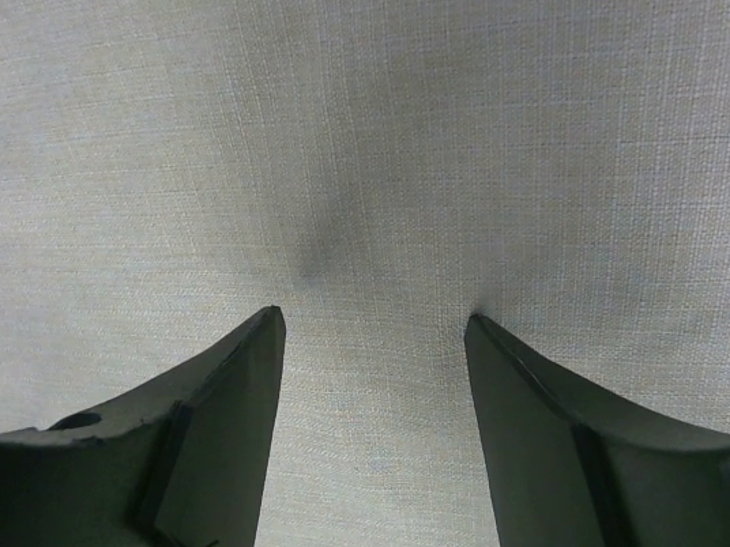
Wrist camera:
How far is point [252, 257] from where the picture was taken? (Unit: centimetres) No need to be exact. Say it as you would aloud. -> sixteen centimetres
Please report the distance between the lens and point [320, 162]. (Unit: centimetres) No need to be exact. Say it as you would aloud. -> fourteen centimetres
Point [105, 7] — depth? (Unit: centimetres) No need to be exact. Say it as you would aloud. -> fourteen centimetres
Depth estimate for point [254, 40], please. (Unit: centimetres) No need to be exact. Say it as you would aloud. -> thirteen centimetres
Tell me the distance from the viewpoint to point [586, 349]. (Unit: centimetres) No need to be exact. Say it as you would aloud. -> fourteen centimetres
Which object lies further away from the lens, point [406, 241] or point [599, 491]? -> point [406, 241]
How much is the distance from point [254, 40] to point [406, 241]? (Unit: centimetres) No need to be exact. Say it as you would aloud. -> six centimetres
